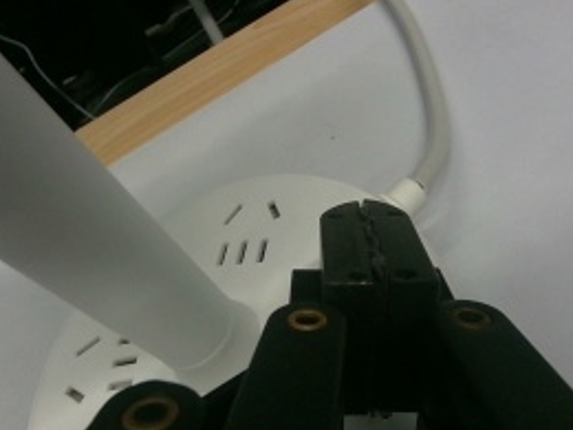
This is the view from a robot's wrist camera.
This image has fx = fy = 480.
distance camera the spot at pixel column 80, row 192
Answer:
7.7 centimetres
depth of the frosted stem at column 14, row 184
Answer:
6.9 centimetres
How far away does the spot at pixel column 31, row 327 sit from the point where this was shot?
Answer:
20.2 centimetres
